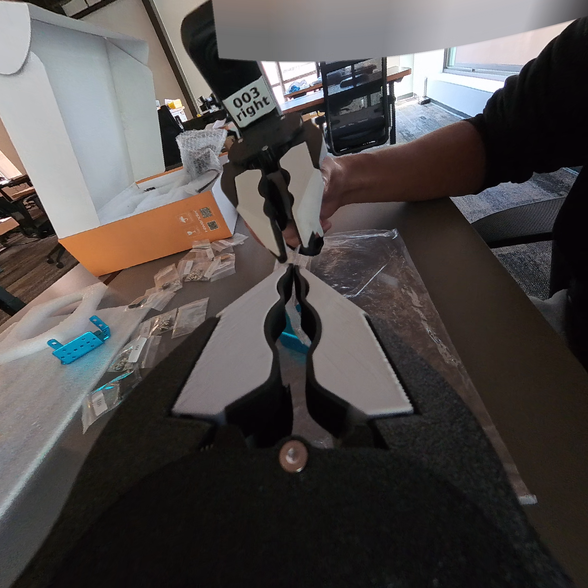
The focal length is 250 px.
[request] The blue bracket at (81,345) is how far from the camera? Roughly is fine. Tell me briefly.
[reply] Depth: 31 cm.
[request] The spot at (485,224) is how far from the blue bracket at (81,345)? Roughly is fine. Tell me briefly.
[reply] About 63 cm apart.
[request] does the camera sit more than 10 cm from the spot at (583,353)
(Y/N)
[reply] Y.
